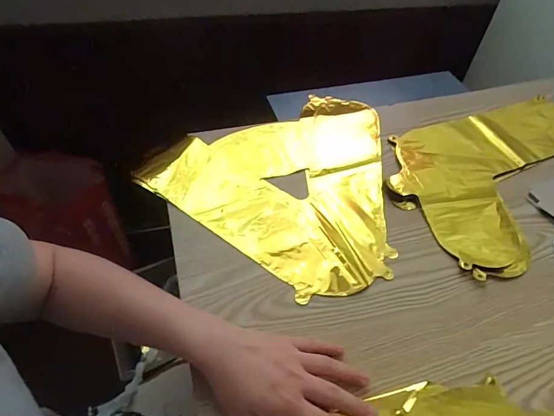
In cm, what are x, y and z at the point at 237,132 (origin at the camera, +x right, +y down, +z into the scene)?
(-6.1, -11.9, 58.1)

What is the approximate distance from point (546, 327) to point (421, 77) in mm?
536

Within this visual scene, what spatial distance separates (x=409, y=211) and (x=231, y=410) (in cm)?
32.7

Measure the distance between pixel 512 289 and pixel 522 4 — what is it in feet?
2.564

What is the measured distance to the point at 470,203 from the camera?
50.7 cm

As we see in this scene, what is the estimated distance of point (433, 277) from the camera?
17.05 inches

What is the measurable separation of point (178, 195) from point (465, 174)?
0.411 meters

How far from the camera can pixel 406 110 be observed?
666 mm

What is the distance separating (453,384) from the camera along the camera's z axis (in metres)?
0.358

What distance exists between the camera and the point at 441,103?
0.655 metres

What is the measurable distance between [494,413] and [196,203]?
38.7 cm

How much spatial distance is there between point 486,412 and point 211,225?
1.126 ft

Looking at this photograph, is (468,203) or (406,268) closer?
(406,268)

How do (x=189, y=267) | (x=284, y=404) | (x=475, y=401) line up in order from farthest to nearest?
(x=189, y=267), (x=475, y=401), (x=284, y=404)

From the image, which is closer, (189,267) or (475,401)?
(475,401)

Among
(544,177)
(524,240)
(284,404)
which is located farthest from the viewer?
(544,177)

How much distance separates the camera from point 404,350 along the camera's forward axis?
37.8 centimetres

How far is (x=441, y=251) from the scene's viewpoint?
0.455 metres

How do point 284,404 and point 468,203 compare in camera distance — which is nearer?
point 284,404

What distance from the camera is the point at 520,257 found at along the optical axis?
0.456m

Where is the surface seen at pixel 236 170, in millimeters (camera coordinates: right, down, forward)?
(-57, -54, 528)

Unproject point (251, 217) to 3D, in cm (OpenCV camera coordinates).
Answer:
(-3.2, 1.1, 47.9)

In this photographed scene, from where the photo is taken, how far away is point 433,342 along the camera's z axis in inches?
15.16
